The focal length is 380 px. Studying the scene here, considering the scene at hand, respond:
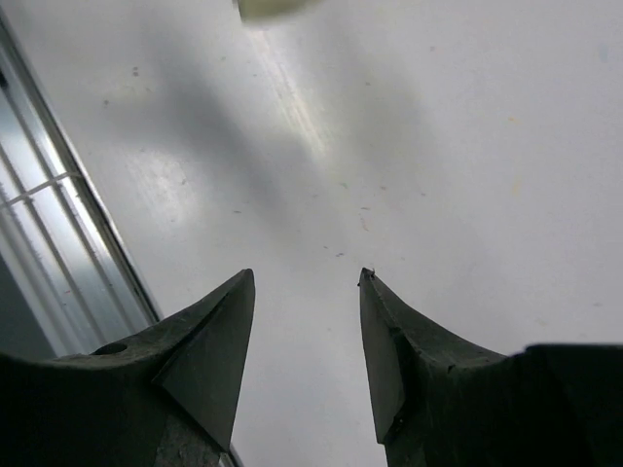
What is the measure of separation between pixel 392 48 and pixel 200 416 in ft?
1.257

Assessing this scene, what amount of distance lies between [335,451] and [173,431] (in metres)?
0.366

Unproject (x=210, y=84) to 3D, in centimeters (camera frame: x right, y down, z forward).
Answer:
(-10.5, -14.2, 36.8)

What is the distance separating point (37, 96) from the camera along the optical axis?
356 millimetres

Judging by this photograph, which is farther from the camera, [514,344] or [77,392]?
[514,344]

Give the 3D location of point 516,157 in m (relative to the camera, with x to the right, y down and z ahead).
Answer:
(0.202, -0.076, 0.389)

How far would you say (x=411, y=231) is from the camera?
0.384m

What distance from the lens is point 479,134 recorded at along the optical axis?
1.268ft

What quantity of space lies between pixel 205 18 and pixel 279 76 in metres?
0.089

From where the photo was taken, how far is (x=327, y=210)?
1.240ft

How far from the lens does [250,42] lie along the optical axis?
1.212 ft

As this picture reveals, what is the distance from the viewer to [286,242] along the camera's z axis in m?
0.376

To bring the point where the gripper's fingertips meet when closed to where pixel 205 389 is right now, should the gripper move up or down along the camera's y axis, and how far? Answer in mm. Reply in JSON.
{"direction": "down", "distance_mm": 18}

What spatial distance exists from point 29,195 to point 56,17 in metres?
0.169

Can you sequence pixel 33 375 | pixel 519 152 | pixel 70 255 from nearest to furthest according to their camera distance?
pixel 33 375 → pixel 70 255 → pixel 519 152

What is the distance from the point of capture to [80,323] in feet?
1.183

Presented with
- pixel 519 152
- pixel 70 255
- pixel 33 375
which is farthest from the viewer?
pixel 519 152

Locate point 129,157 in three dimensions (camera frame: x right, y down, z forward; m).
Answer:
(-0.181, -0.071, 0.363)

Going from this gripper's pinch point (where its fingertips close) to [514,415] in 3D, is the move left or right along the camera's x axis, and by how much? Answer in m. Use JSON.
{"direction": "right", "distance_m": 0.024}

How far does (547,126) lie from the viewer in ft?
1.283

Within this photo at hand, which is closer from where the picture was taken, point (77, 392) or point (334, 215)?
point (77, 392)

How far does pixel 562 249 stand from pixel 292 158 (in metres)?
0.294

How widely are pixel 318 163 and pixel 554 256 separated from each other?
0.262 meters

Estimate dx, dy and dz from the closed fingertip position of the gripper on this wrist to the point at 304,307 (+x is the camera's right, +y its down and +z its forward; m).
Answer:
(-0.010, 0.057, 0.229)

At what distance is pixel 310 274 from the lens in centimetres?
37.8

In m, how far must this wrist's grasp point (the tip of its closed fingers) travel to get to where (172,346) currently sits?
0.077

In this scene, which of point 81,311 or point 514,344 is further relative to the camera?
point 514,344
